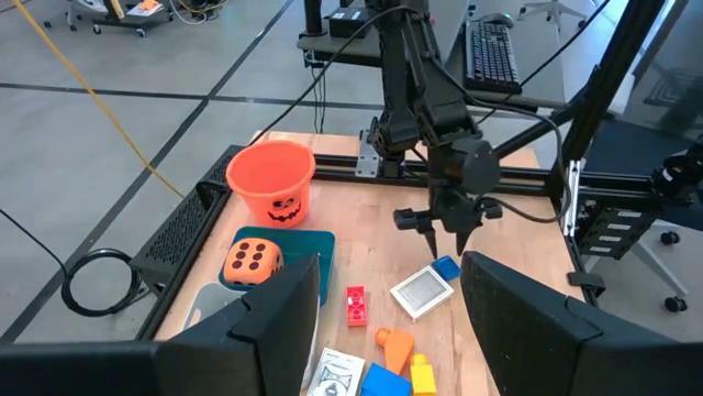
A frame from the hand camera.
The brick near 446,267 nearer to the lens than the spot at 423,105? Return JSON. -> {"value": false}
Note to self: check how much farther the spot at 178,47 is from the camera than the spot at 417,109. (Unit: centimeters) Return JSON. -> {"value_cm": 288}
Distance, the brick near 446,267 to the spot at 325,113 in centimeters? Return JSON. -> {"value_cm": 209}
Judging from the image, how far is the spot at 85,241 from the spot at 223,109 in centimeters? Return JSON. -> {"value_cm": 129}
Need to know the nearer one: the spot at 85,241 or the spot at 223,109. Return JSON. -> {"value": "spot at 85,241"}
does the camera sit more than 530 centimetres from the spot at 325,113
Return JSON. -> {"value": false}
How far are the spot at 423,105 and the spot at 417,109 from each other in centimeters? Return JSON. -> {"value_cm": 2}
